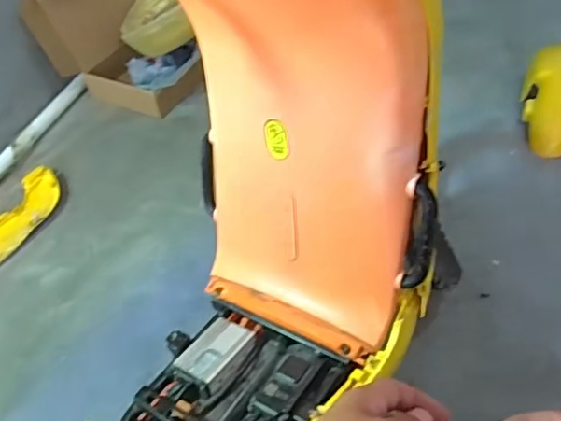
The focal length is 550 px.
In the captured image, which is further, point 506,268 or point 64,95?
point 64,95

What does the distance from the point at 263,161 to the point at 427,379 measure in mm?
456

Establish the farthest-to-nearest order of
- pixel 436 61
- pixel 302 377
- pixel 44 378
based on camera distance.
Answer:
pixel 44 378 → pixel 302 377 → pixel 436 61

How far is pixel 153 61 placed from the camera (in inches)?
58.54

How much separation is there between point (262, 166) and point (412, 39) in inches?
9.61

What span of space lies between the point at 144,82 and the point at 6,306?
2.188 feet

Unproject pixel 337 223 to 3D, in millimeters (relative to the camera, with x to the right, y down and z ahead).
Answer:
(69, 15, 670)

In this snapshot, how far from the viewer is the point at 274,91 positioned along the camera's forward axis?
0.615m

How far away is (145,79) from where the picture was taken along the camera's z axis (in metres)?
1.455

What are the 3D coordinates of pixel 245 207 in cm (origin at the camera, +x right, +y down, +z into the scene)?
(-4.8, -0.4, 74.2)

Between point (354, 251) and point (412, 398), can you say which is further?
point (354, 251)

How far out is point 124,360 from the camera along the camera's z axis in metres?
0.997

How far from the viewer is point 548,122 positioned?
1259 millimetres

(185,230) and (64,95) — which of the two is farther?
(64,95)

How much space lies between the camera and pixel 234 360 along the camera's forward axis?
726 mm

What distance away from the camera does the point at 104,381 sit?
0.964m

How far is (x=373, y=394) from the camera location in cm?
36.6

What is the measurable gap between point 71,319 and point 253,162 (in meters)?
0.577

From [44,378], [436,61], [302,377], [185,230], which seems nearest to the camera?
[436,61]

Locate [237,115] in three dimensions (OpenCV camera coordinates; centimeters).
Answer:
(-5.3, -11.9, 68.2)

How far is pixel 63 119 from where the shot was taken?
146.7 centimetres

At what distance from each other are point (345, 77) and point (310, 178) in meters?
0.137

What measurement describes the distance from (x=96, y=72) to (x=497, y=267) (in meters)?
1.147
